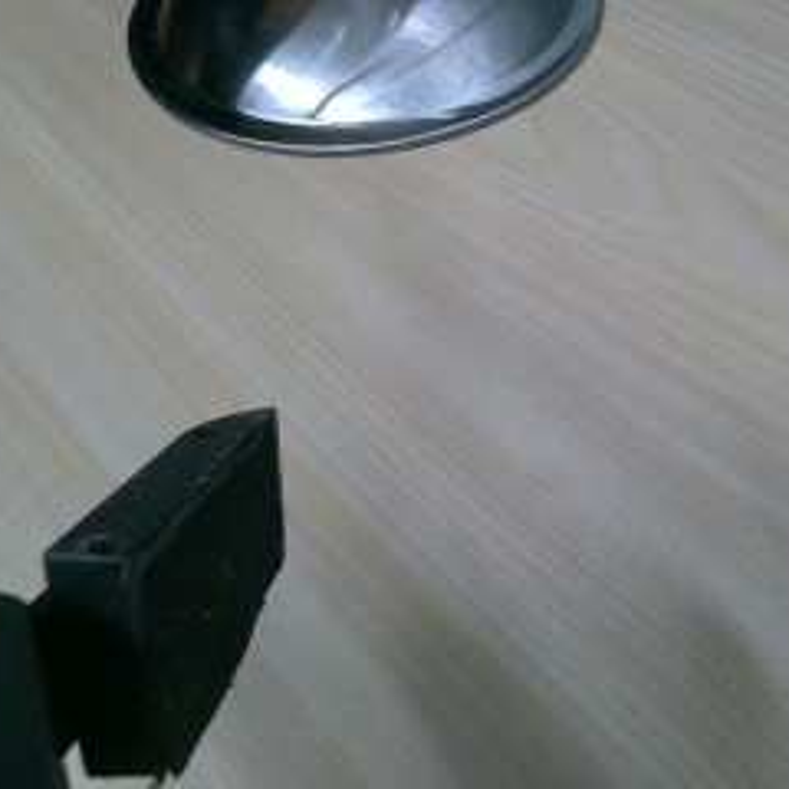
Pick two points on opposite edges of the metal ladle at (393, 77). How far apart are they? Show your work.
Actual size ≈ 12.3 cm
Endpoints: (139, 77), (560, 77)
Size in the image = 560 - 139 = 421 px
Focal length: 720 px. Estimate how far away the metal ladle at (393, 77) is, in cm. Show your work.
Depth = focal length × actual size / size in the image = 720 × 12.3 / 421 = 21.0 cm
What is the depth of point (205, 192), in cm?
18.4
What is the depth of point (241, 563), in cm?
8.0
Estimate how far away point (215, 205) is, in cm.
18.2
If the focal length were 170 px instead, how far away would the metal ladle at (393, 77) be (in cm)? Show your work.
Depth = focal length × actual size / size in the image = 170 × 12.3 / 421 = 5.0 cm
